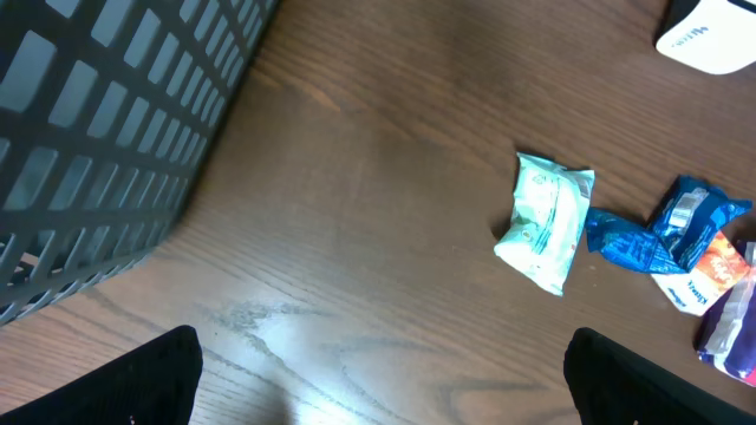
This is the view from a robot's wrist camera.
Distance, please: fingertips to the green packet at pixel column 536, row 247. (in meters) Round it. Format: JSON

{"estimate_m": 0.28}

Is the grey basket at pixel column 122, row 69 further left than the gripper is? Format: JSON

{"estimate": true}

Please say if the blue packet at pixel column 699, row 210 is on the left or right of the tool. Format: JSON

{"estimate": "right"}

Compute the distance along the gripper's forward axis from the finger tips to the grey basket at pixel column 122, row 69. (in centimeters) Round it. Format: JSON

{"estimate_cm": 12}

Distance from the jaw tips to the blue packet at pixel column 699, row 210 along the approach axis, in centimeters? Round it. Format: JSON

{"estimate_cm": 25}

